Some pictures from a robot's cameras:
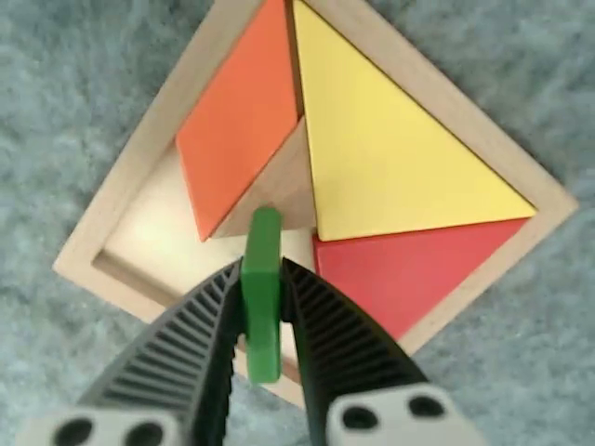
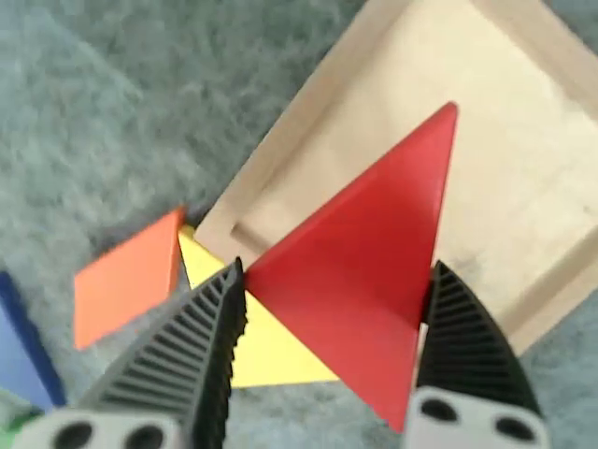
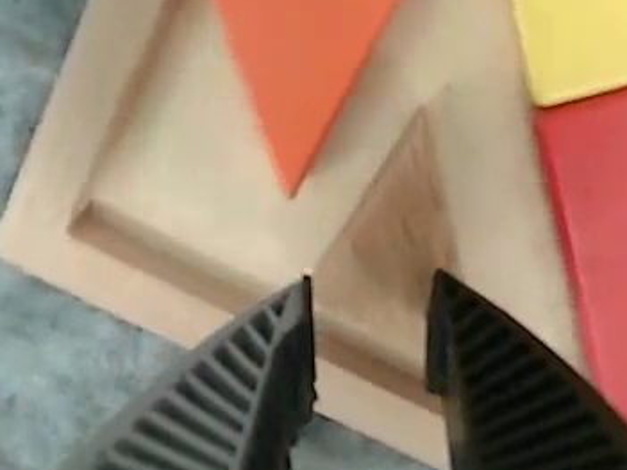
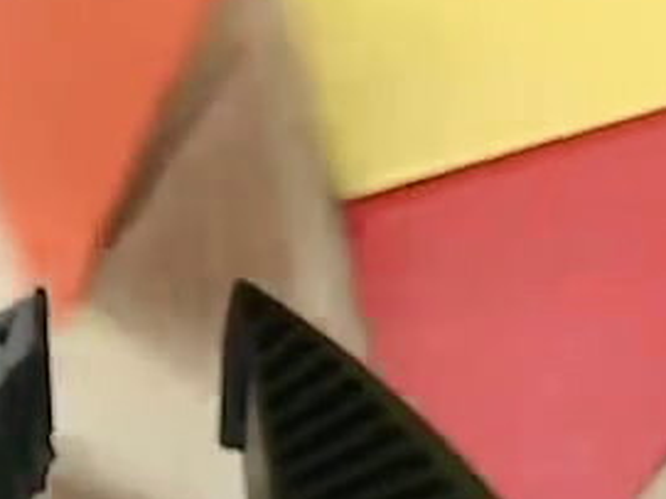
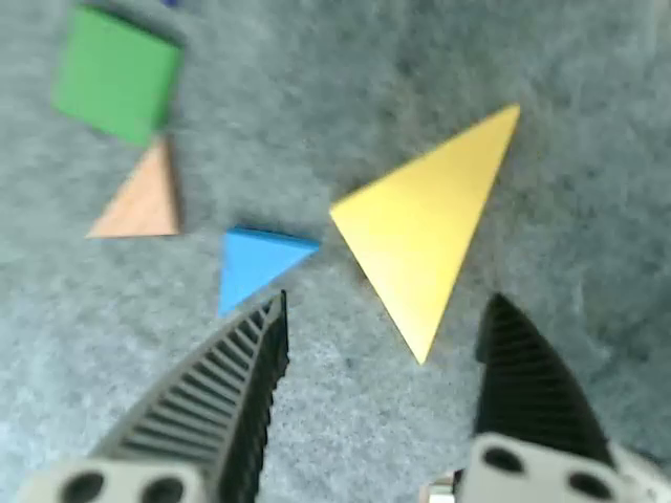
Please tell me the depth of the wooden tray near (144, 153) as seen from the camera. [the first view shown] I'd say 4.7 inches.
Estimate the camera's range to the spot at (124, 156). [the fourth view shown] Maybe 4.7 inches.
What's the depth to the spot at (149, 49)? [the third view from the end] Somewhere near 4.5 inches.
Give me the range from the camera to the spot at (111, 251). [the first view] Somewhere near 5.4 inches.
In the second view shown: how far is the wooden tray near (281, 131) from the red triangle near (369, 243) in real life They're about 1.9 inches apart.
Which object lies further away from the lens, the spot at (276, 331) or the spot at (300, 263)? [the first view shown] My answer is the spot at (300, 263).
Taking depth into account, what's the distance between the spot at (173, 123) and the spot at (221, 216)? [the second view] Best guess: 1.3 inches.
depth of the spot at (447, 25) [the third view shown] The camera is 4.3 inches from the spot at (447, 25).
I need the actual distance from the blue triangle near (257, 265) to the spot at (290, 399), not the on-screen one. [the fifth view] The distance is about 2.4 inches.
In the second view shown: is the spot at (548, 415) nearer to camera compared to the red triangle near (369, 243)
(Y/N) N
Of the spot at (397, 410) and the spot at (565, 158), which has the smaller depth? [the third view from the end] The spot at (565, 158) is closest.
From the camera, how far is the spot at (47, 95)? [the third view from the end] Around 4.8 inches.
